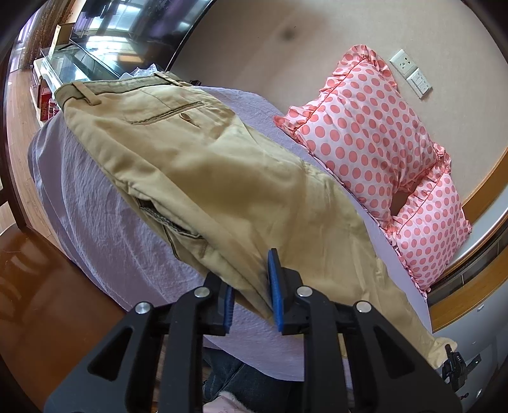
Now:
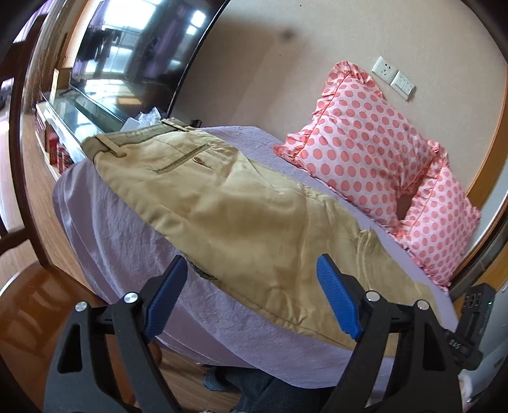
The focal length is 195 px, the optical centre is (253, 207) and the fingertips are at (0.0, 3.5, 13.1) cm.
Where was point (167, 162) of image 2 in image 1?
[148, 115]
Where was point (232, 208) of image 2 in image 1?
[220, 171]
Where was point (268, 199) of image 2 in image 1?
[264, 167]
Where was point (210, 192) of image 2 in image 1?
[194, 150]
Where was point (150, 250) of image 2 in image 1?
[115, 221]
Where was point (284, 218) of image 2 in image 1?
[280, 192]
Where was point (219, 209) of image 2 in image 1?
[203, 170]
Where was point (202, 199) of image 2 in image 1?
[183, 155]
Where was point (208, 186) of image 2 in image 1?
[192, 144]
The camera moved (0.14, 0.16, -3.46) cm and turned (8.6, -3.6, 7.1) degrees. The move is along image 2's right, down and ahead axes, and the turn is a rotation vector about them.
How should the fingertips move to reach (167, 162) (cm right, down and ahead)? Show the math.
Match in image 1: (148, 115)
Lens distortion: too large to triangulate
Depth by eye ≈ 18.2 cm
Right of the camera ≈ -8.8 cm
Down from the camera ≈ -4.6 cm
Offset = (right, down, depth) − fingertips = (-8.8, -4.6, 18.2) − (0.0, 3.5, 13.1) = (-8.8, -8.1, 5.1) cm
Is that point where the fingertips would close? no
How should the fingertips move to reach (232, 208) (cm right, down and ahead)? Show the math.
Match in image 1: (220, 171)
Lens distortion: small
Without the rotation = (220, 171) rotated by (-8.6, 3.6, -7.1) degrees = (231, 204)
Shift in y = 204 − 208 = -4 px, too small to triangulate
Depth by eye ≈ 16.6 cm
Right of the camera = (x − centre x) × depth ÷ focal length = (232 − 253) × 16.6 ÷ 195 = -1.8 cm
Down from the camera = (y − centre y) × depth ÷ focal length = (208 − 207) × 16.6 ÷ 195 = 0.1 cm
Offset = (right, down, depth) − fingertips = (-1.8, 0.1, 16.6) − (0.0, 3.5, 13.1) = (-1.8, -3.4, 3.5) cm
Is that point where the fingertips would close? no
